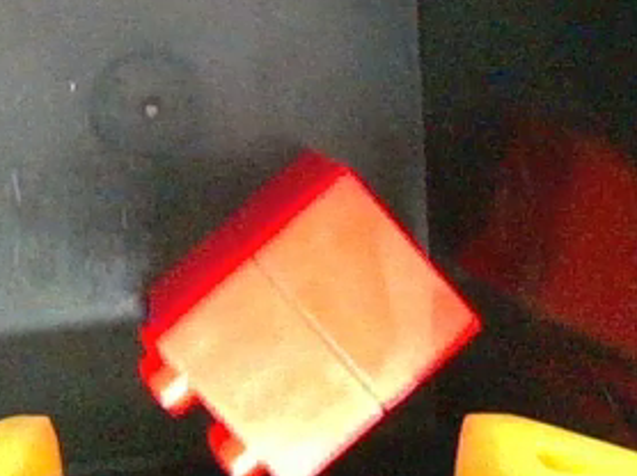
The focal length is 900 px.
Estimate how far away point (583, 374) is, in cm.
11.4
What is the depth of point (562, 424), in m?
0.122
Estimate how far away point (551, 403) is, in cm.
12.4
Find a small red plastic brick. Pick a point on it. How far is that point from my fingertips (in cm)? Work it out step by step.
Where the fingertips would meet: pixel (259, 464), depth ≈ 9.4 cm
Small red plastic brick: pixel (301, 323), depth ≈ 13.2 cm
Ahead = object depth − fingertip depth = 13.2 − 9.4 = 3.8 cm
Right of the fingertips ≈ 0.7 cm
Down from the fingertips ≈ -0.6 cm
Distance = √(ahead² + right² + down²) = √(3.8² + 0.7² + (-0.6)²) = 3.9 cm
